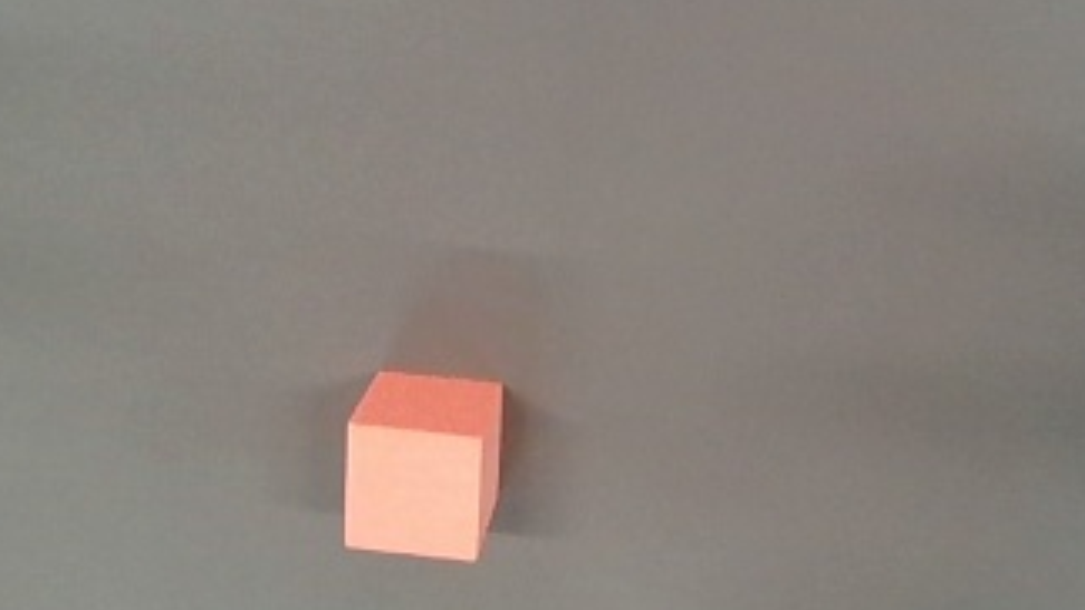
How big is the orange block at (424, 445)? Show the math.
True size ≈ 8.1 cm
Edge pixels: (412, 554), (432, 377)
Size in pixels = √((432 - 412)² + (554 - 377)²) = 178 px
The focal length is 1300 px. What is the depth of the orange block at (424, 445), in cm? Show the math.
Depth = focal length × true size / size in pixels = 1300 × 8.1 / 178 = 59.2 cm
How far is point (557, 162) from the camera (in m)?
0.580
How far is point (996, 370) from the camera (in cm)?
60.0
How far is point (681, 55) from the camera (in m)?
0.562
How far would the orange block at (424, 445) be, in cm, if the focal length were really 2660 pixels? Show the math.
Depth = focal length × true size / size in pixels = 2660 × 8.1 / 178 = 121.0 cm
